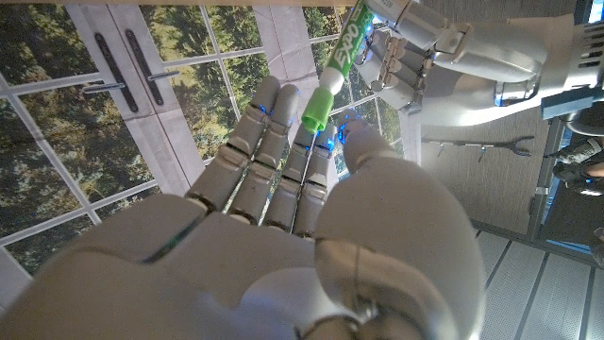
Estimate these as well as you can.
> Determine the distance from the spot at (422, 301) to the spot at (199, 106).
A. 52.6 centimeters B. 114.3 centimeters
A.
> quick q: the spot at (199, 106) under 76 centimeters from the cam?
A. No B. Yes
B.
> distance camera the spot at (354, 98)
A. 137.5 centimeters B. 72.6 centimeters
B.
